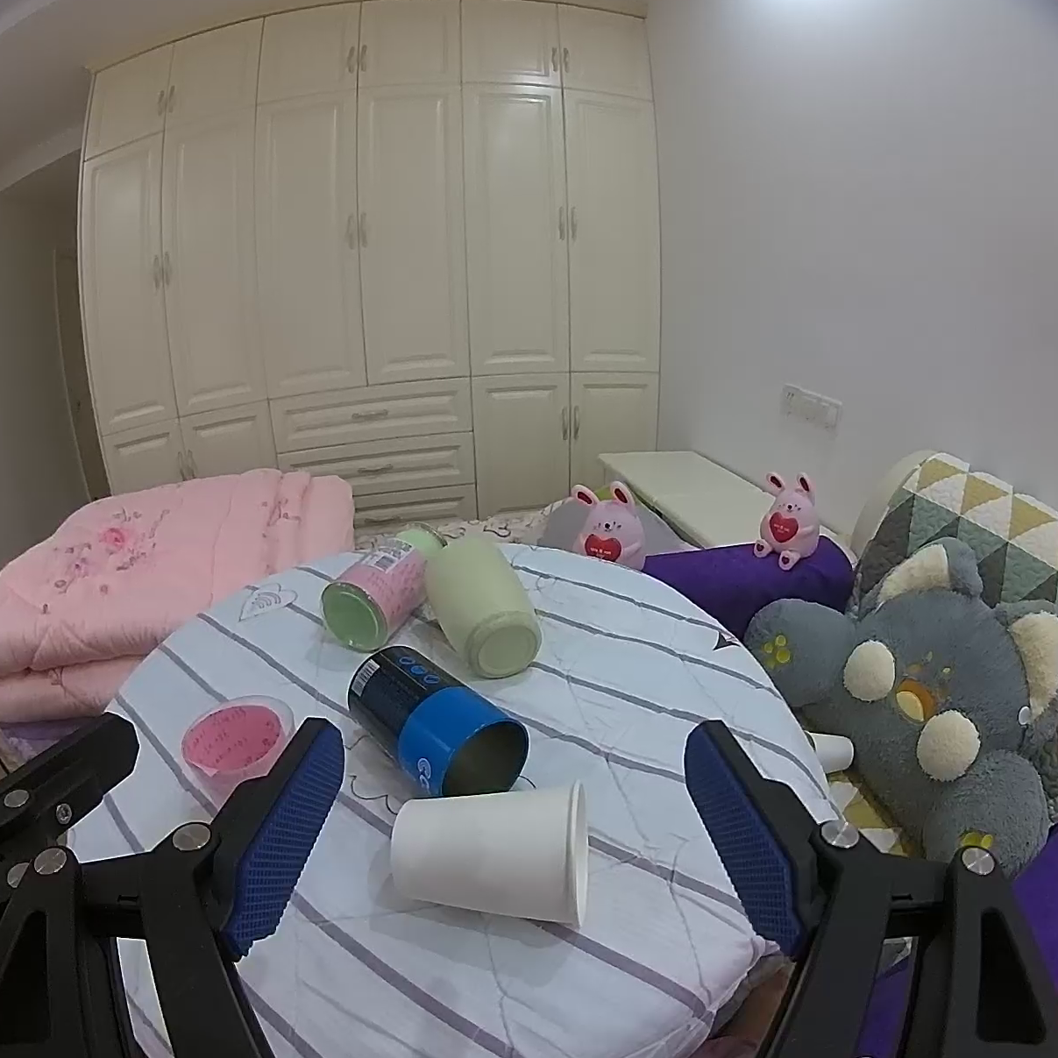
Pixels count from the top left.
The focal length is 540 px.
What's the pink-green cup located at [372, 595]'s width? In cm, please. Looks like 6.3 centimeters.
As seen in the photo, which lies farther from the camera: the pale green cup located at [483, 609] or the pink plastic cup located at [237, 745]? The pale green cup is deeper.
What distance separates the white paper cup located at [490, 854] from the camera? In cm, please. Its depth is about 21.2 centimeters.
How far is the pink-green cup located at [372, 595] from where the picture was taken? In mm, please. The pink-green cup located at [372, 595] sits about 421 millimeters away.
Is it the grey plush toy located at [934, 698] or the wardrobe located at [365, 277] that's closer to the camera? The grey plush toy, I think.
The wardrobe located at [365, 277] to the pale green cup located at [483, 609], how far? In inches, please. ~71.4 inches
